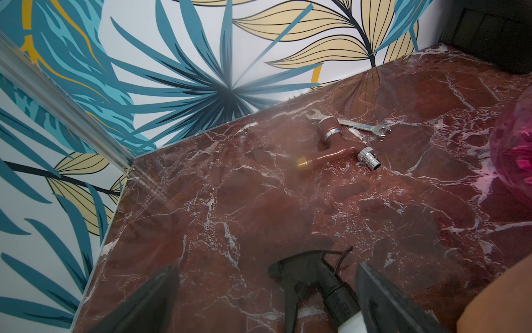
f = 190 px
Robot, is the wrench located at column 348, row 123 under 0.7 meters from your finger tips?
yes
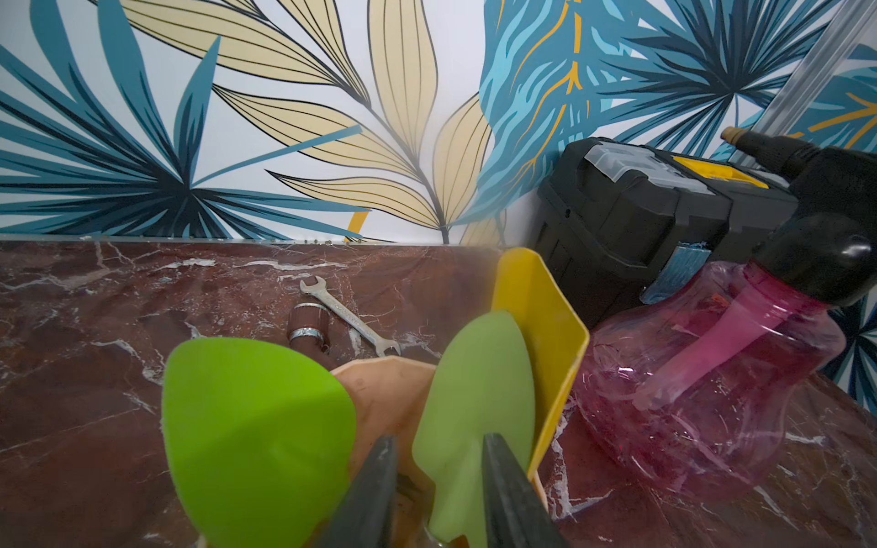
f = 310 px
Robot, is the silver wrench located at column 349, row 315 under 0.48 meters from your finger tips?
yes
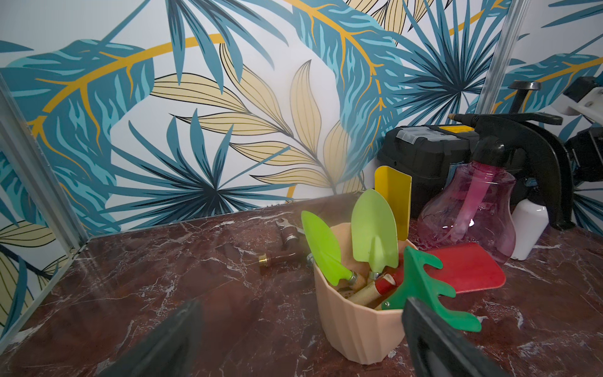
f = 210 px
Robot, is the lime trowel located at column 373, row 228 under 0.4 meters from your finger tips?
yes
